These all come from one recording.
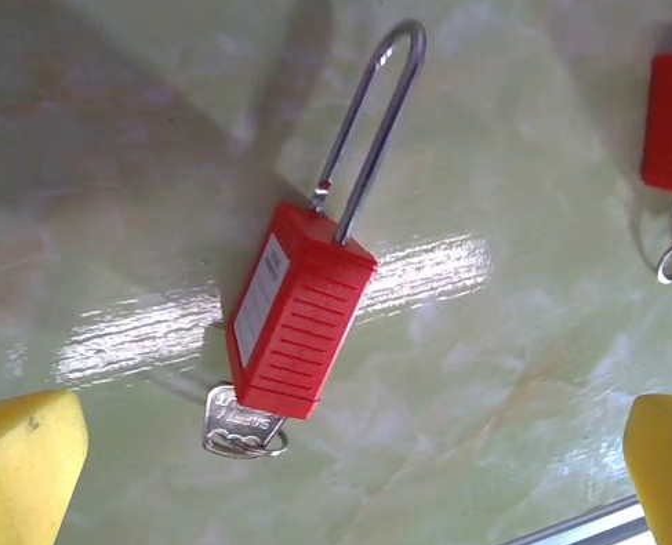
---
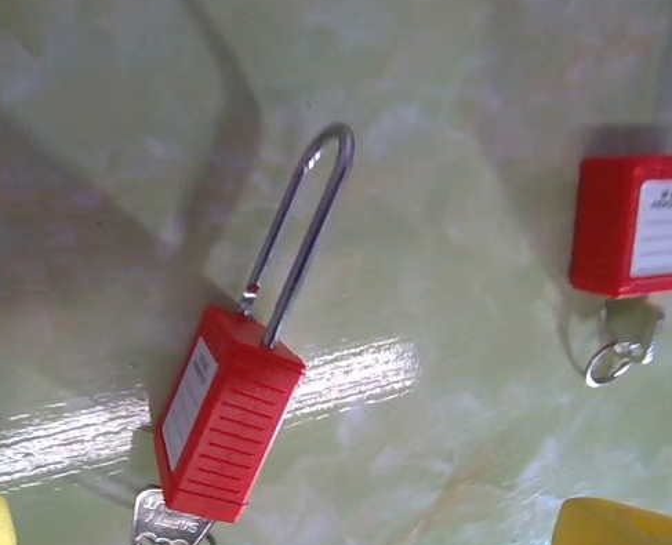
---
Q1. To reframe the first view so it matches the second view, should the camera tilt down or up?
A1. up

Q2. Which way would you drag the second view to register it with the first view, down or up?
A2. up

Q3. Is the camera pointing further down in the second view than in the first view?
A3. no

